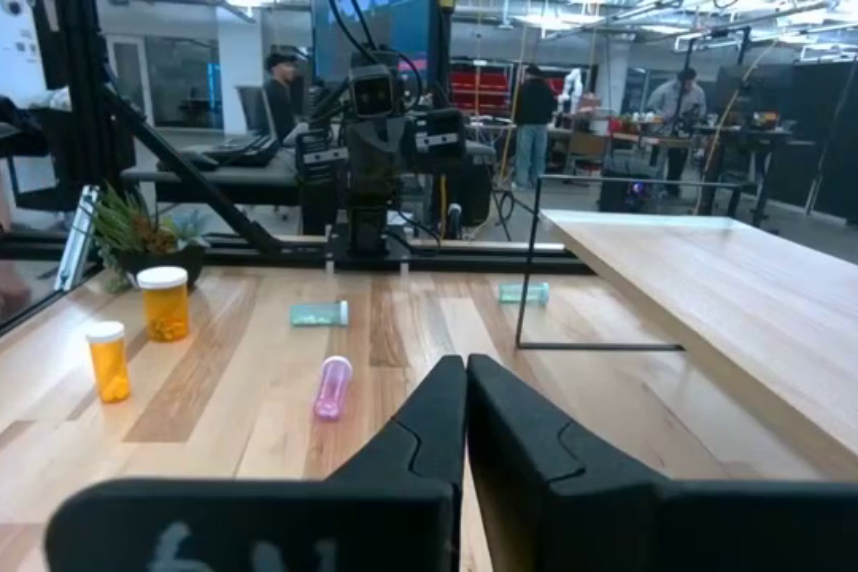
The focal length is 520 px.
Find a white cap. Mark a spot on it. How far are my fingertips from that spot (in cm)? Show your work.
Where the fingertips would meet: at (466, 377), depth ≈ 10.9 cm
White cap: at (164, 277), depth ≈ 49.8 cm
Ahead = object depth - fingertip depth = 49.8 - 10.9 = 38.9 cm
Right of the fingertips ≈ -25.5 cm
Down from the fingertips ≈ -3.0 cm
Distance = √(ahead² + right² + down²) = √(38.9² + (-25.5)² + (-3.0)²) = 46.6 cm
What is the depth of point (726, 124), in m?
4.211
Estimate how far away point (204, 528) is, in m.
0.036
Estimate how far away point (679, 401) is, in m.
0.463
